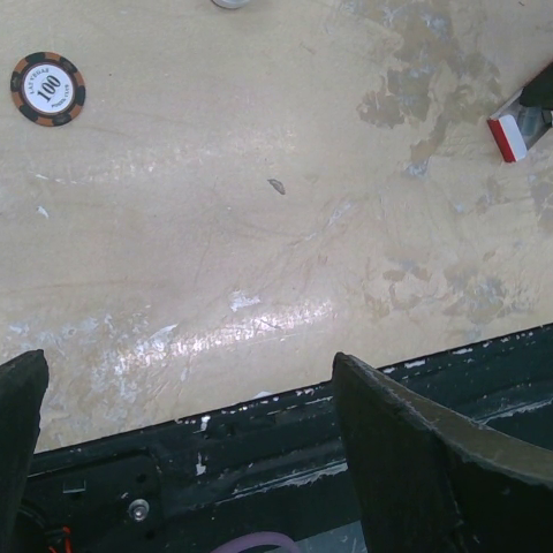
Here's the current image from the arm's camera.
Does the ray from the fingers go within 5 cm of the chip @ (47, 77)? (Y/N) N
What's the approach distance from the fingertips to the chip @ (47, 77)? Approx. 18.6 cm.
